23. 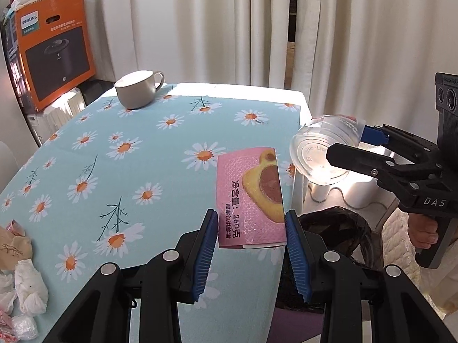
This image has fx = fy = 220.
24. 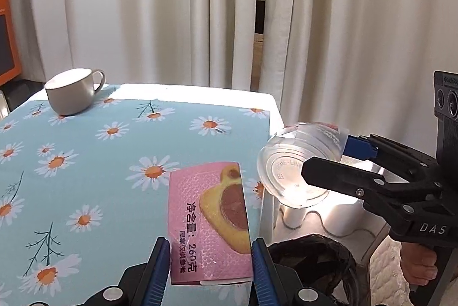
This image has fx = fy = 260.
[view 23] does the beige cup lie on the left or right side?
left
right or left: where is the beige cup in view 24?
left
